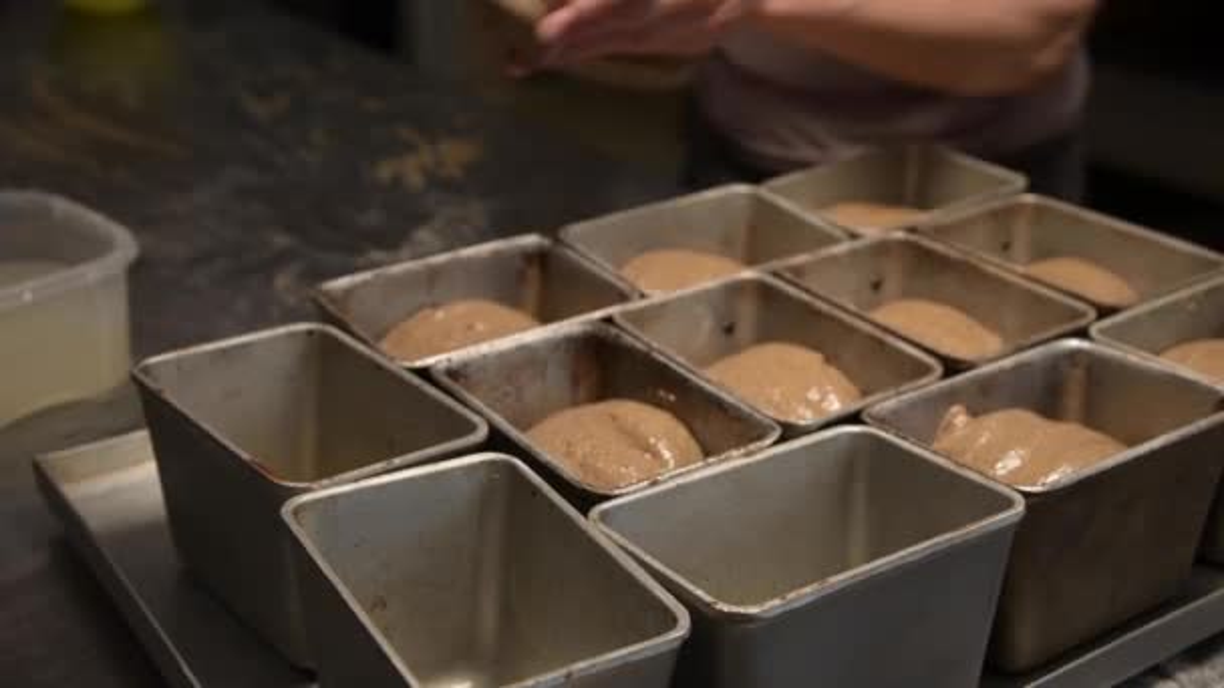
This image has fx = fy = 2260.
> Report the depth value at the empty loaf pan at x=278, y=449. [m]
1.31
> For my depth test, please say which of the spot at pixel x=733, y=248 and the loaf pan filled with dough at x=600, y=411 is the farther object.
spot at pixel x=733, y=248
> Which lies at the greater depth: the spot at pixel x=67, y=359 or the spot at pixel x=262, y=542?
spot at pixel x=67, y=359
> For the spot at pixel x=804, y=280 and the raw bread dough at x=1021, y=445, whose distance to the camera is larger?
spot at pixel x=804, y=280
